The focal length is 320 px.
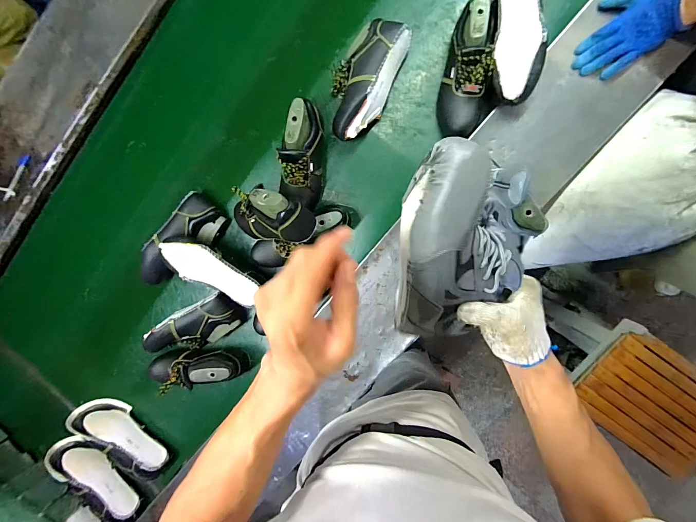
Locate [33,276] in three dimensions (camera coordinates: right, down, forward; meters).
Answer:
(-0.945, 0.045, 0.951)

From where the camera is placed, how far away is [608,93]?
0.674 m

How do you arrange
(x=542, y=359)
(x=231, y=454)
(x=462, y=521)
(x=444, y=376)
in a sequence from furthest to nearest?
(x=444, y=376), (x=542, y=359), (x=231, y=454), (x=462, y=521)

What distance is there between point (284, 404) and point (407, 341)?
530mm

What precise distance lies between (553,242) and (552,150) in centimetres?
22.4

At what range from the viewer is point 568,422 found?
1.207 feet

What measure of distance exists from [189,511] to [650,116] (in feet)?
3.342

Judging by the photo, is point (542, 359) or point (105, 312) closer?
point (542, 359)

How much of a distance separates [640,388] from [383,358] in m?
0.700

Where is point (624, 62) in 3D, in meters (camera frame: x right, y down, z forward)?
(0.566, -0.405, 0.648)

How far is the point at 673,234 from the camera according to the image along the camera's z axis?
2.318 feet

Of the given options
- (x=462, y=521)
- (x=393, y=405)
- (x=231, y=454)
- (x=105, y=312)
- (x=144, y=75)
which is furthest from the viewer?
(x=105, y=312)

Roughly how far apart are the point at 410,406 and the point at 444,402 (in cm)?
9.1

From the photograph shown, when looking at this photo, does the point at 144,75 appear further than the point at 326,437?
Yes

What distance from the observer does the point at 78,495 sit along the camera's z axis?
3.040ft

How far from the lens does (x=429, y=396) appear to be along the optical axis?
0.567m

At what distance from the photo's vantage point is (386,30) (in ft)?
2.242

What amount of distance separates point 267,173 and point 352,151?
226 millimetres

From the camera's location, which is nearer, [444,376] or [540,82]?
[540,82]

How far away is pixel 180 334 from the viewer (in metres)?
0.840

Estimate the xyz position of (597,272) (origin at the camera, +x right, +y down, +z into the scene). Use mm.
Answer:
(905, 40, 1151)

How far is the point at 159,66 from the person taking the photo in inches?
31.82

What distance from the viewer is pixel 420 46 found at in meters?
0.737
